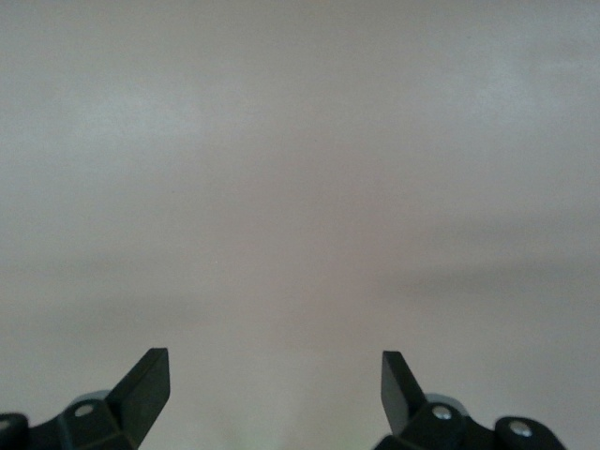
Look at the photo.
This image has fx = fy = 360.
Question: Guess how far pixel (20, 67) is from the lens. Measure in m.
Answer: 0.519 m

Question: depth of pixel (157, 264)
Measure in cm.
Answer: 57.1 cm

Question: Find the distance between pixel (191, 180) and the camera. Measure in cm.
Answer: 54.1 cm

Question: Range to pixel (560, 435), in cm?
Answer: 59.2 cm

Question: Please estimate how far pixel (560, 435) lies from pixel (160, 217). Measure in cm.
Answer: 73.5 cm

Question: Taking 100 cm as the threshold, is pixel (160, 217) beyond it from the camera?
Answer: No

